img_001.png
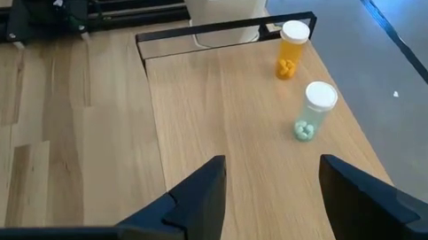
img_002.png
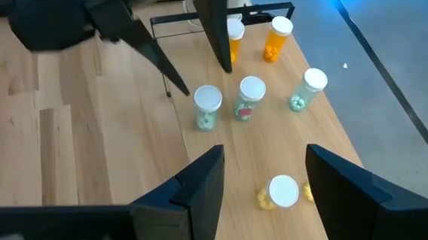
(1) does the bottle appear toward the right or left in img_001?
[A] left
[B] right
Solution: [B]
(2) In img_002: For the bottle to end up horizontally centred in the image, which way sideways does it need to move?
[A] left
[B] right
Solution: [A]
